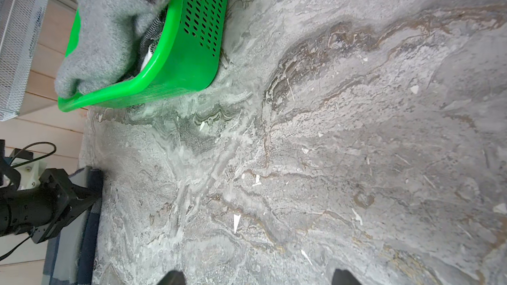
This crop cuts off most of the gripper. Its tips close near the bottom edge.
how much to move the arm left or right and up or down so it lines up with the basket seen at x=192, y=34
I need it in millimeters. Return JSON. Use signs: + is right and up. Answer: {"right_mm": -84, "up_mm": 79}
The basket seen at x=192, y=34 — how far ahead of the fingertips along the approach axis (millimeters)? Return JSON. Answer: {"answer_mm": 232}
